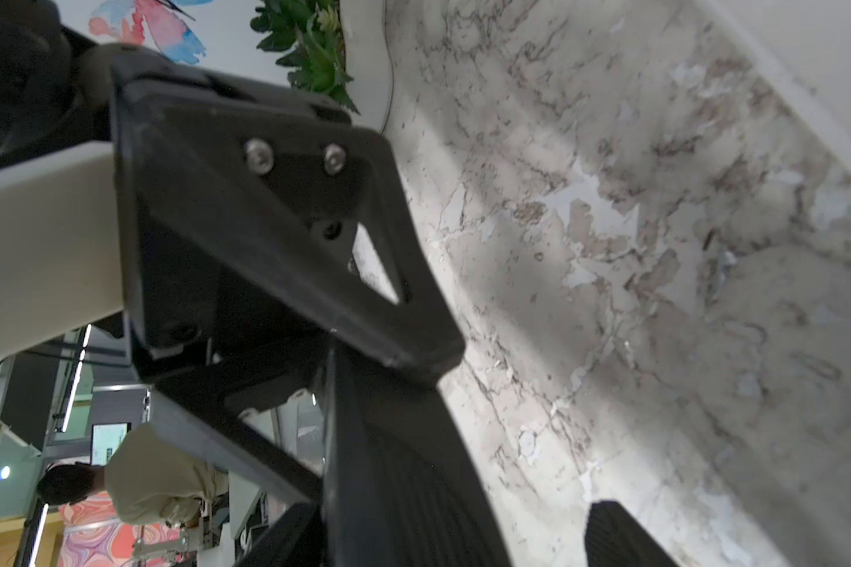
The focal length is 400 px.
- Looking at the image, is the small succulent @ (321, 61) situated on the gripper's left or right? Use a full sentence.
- To grasp the small succulent @ (321, 61), the jaws have to slide left.
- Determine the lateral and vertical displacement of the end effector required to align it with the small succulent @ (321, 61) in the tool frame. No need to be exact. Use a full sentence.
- The in-plane displacement from the gripper axis to the small succulent @ (321, 61) amounts to 9 centimetres to the left and 10 centimetres up.
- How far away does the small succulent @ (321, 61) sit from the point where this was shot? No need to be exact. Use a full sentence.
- The small succulent @ (321, 61) is at a depth of 27 centimetres.
